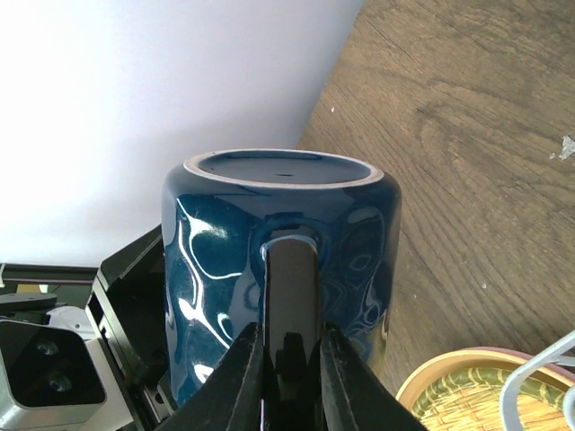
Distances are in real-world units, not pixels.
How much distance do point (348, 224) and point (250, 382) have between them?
0.056 meters

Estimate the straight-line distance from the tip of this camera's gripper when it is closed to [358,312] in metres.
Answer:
0.028

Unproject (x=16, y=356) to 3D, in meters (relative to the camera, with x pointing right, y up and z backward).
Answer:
(-0.107, -0.056, -0.138)

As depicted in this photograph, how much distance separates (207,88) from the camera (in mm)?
561

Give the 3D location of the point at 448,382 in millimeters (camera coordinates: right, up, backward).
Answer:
(122, -125, -260)

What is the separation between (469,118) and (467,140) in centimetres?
2.0

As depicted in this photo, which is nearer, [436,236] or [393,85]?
[436,236]

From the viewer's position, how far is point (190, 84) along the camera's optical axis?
55.0cm

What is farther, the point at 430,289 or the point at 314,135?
the point at 314,135

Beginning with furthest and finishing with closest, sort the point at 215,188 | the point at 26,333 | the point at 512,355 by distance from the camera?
1. the point at 512,355
2. the point at 26,333
3. the point at 215,188

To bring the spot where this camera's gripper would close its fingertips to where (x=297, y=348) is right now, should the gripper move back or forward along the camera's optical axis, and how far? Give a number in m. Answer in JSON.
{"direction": "back", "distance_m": 0.018}

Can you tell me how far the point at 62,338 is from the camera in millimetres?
161

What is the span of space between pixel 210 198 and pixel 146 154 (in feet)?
1.862

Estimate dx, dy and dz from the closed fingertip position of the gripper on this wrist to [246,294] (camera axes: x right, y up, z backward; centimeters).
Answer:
(-1.3, 1.2, -0.4)

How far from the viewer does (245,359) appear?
0.069m

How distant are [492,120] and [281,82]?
1.239ft

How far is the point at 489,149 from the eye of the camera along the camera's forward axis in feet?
0.943

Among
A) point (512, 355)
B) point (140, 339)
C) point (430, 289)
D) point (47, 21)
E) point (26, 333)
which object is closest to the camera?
point (26, 333)

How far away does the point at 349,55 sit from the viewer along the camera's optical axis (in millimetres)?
486

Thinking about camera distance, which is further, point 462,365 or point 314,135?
point 314,135

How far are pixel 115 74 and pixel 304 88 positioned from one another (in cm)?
29.8

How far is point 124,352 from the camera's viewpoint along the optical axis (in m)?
0.177

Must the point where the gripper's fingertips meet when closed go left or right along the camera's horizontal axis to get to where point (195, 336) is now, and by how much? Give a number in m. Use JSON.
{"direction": "left", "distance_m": 0.030}

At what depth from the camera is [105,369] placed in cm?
18.0

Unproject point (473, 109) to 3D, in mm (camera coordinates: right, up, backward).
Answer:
(164, 93, -304)

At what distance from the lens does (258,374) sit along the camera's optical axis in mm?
67

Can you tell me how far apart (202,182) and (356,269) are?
0.054m
